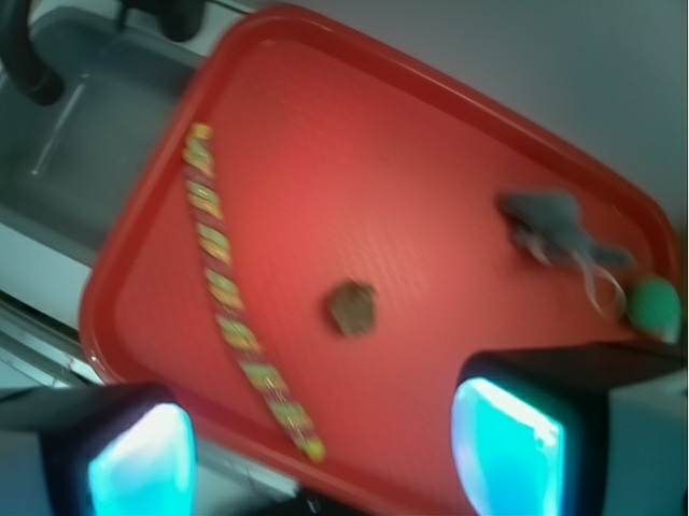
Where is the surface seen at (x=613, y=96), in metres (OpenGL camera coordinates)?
(0.233, 0.137, -0.266)

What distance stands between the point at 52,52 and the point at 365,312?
0.994 ft

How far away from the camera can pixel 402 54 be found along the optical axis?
248 mm

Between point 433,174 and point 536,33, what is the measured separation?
0.151m

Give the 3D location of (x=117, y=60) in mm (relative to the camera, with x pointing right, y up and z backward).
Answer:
(-155, 150, -247)

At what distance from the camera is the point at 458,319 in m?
0.245

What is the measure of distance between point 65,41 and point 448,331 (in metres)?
0.356

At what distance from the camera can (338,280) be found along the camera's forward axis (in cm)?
24.1

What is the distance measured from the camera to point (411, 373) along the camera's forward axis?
24.1 cm

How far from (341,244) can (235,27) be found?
169mm

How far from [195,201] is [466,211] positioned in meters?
0.186

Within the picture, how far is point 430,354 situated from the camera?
0.242 metres

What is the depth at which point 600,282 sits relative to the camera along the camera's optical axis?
10.03 inches

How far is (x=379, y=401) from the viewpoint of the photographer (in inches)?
9.37

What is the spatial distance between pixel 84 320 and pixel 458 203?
0.856 feet

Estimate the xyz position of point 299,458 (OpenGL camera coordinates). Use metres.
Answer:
(-0.018, -0.124, -0.222)

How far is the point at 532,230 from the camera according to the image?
0.798 ft

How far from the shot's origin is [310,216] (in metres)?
0.242
